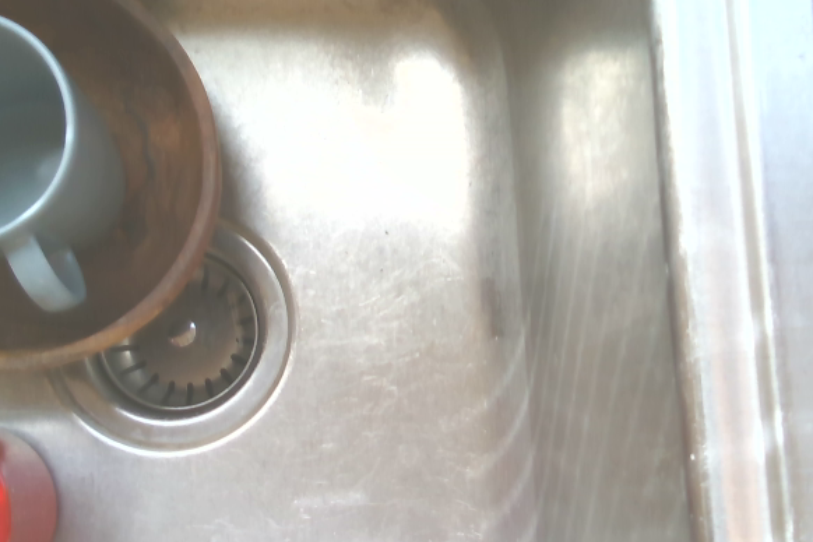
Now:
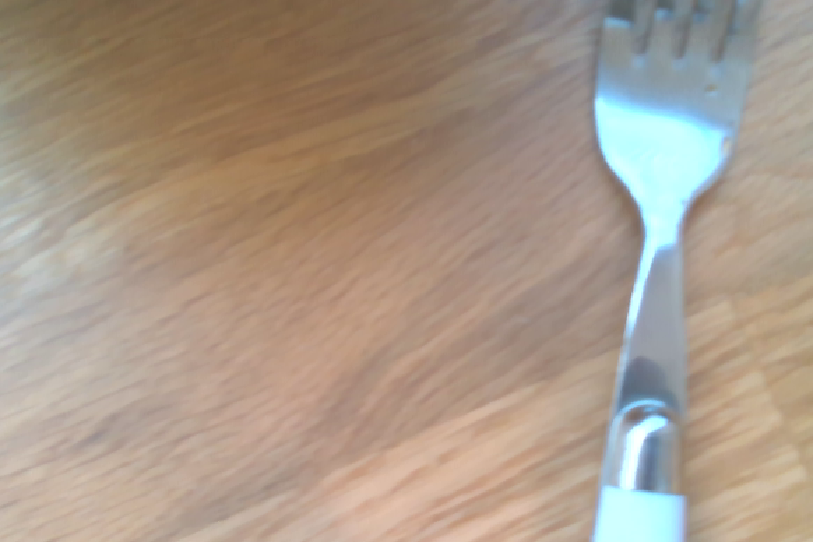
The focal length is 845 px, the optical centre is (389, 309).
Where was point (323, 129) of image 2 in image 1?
out of view
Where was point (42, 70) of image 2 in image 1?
out of view
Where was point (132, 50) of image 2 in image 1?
out of view
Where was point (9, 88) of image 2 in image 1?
out of view
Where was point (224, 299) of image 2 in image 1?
out of view
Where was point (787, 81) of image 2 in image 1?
out of view
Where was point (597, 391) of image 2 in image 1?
out of view
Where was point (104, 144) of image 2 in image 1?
out of view
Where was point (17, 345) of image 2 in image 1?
out of view
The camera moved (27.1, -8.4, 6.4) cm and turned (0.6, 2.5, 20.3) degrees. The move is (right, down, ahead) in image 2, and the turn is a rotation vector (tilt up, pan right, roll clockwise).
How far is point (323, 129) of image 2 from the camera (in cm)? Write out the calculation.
Same point in image 1: out of view, so can't triangulate
Estimated depth ≈ 15.1 cm
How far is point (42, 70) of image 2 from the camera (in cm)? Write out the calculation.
Same point in image 1: out of view, so can't triangulate
Estimated depth ≈ 15.1 cm
